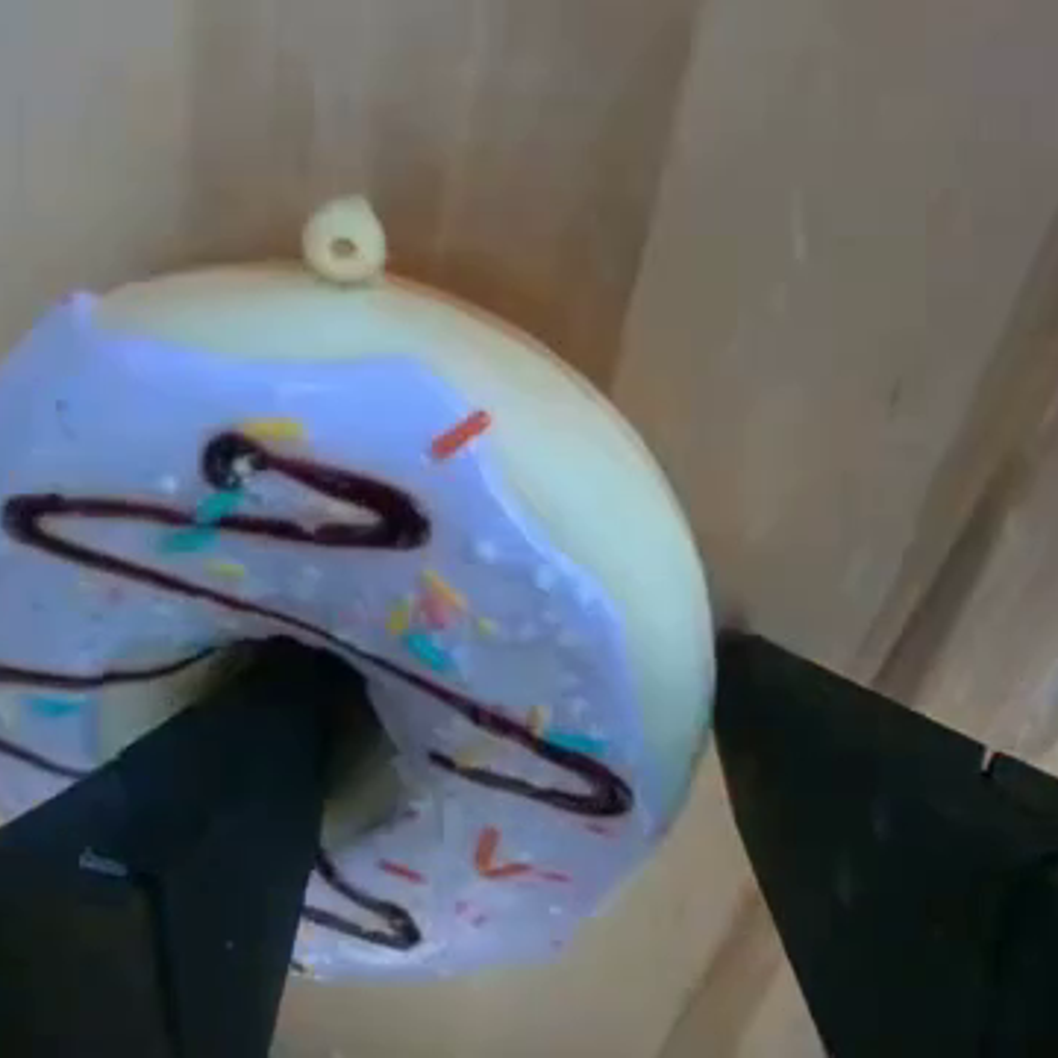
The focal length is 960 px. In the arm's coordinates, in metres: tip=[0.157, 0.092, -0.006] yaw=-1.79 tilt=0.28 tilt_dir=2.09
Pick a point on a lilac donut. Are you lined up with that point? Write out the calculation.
Lilac donut: at (509, 624)
Going straight down, the gripper lands at: (546, 693)
Error right in the picture: about -0.002 m
Error up in the picture: about 0.023 m
Picture right, in the arm's axes = (cos(yaw), sin(yaw)) = (cos(-1.79), sin(-1.79)) = (-0.217, -0.976)
Picture up, in the arm's axes = (-sin(yaw), cos(yaw)) = (0.976, -0.217)
Move = error right * picture right + error up * picture up = -0.002 * (-0.217, -0.976) + 0.023 * (0.976, -0.217) = (0.023, -0.003) m
Target = tip + move = (0.157, 0.092) + (0.023, -0.003) = (0.180, 0.089) m
Distance to move = sqrt(0.023^2 + (-0.003)^2) = 0.023 m
Lined up (within 0.02 m)? 0.023 >= 0.02, so no
